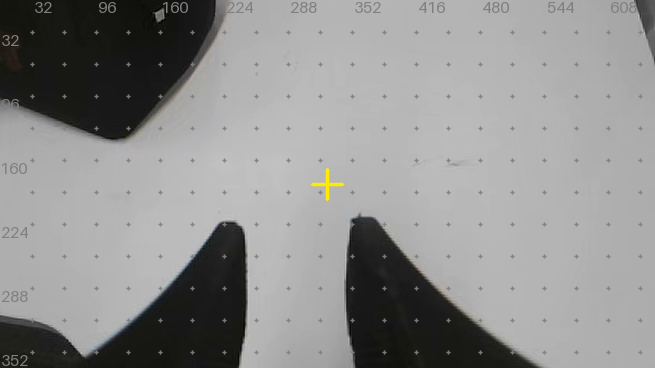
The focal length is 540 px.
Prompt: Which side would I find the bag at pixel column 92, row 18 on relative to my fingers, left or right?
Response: Left

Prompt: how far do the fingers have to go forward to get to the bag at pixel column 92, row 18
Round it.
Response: 24 cm

